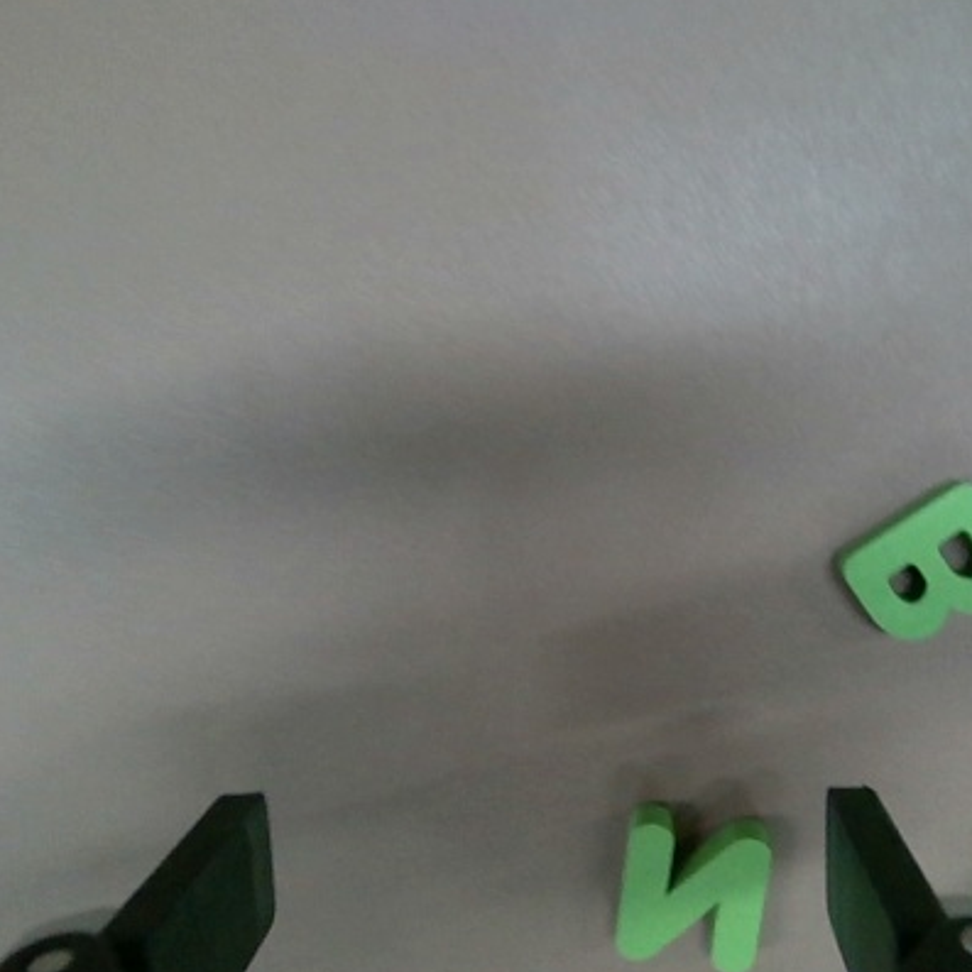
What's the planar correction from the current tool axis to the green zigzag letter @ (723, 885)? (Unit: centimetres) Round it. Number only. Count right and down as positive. 3, 3
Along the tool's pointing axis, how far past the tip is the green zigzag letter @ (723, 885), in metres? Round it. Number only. 0.03
